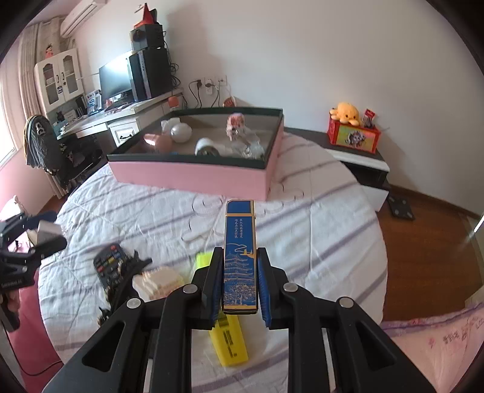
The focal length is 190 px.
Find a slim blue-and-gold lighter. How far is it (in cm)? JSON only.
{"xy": [240, 251], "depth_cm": 10.6}
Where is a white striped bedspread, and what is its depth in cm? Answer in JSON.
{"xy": [302, 212], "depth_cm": 21.5}
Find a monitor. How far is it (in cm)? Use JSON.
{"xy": [115, 79], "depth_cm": 106.0}
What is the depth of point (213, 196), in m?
0.249
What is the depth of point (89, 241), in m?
0.199
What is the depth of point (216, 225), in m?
0.212
